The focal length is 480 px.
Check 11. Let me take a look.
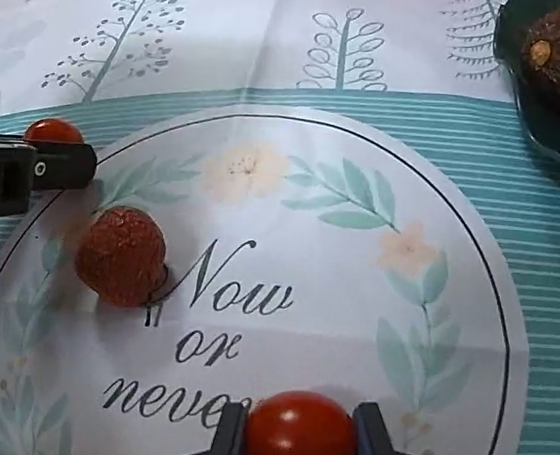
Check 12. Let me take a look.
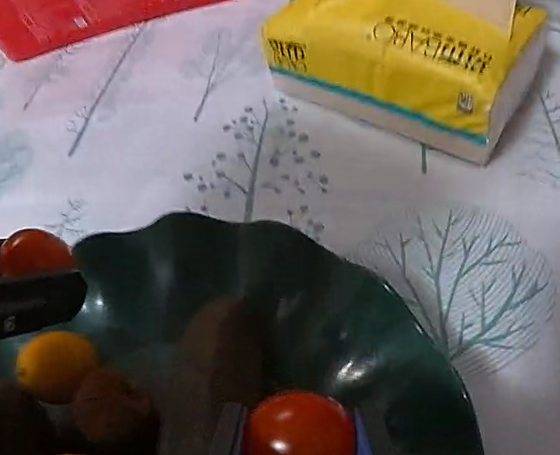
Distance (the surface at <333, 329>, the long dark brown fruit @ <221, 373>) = 0.046 m
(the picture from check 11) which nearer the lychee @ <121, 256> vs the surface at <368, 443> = the surface at <368, 443>
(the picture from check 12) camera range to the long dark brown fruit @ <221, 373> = 0.143 m
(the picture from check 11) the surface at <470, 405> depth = 0.118 m
